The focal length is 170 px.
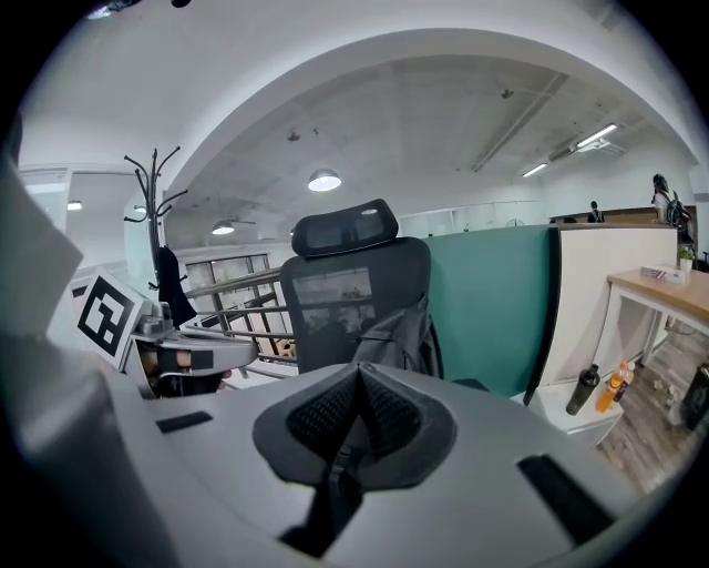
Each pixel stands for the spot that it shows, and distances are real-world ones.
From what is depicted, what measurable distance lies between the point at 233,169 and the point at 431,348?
410.7 cm

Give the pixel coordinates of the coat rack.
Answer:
[155,216]

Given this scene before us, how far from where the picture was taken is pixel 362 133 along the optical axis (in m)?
2.61

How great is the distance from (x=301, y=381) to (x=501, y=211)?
7.51 metres

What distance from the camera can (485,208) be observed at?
5039 mm

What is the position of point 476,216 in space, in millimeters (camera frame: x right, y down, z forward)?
(4389, -2392, 5302)

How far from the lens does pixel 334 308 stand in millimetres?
543

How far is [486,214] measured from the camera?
5128 mm

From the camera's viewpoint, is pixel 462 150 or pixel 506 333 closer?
pixel 506 333

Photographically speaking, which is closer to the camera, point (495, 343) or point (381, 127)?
point (495, 343)

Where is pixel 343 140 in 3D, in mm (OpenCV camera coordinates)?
(-303, -2731, 2692)

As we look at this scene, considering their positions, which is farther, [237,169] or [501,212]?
[501,212]

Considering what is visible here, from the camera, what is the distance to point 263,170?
9.271ft

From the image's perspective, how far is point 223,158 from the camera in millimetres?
2096

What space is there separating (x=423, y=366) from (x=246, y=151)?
148.49 inches

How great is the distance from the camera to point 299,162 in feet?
9.73

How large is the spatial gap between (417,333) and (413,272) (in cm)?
23.5

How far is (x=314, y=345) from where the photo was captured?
53.8 cm
